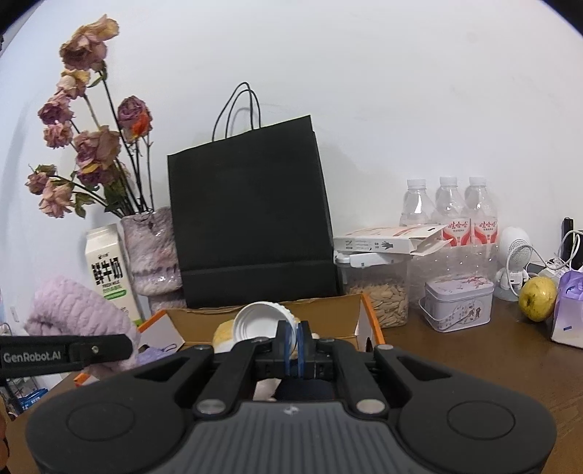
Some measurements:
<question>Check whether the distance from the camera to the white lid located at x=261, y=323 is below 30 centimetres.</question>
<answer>yes</answer>
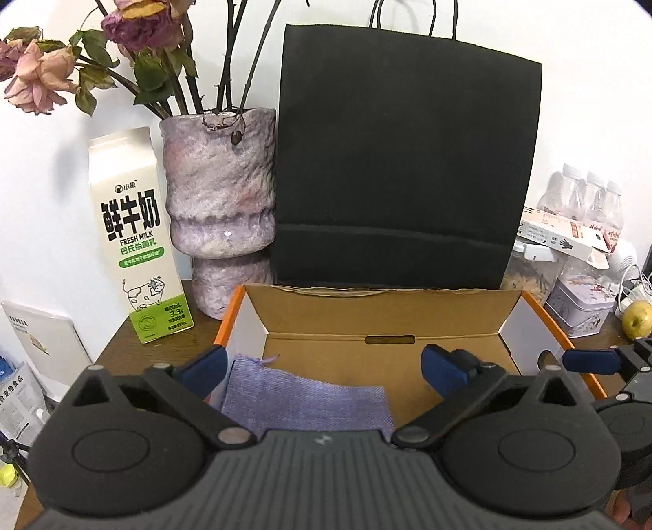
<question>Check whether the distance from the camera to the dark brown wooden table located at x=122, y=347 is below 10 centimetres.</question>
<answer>no</answer>
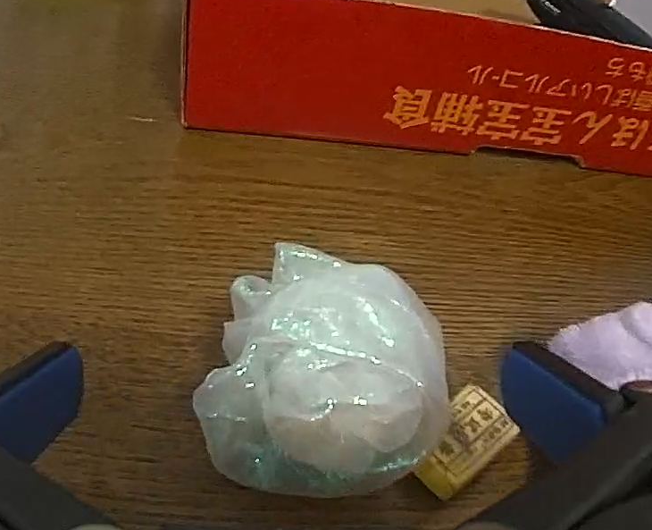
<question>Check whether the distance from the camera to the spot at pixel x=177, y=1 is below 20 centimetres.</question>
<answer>no</answer>
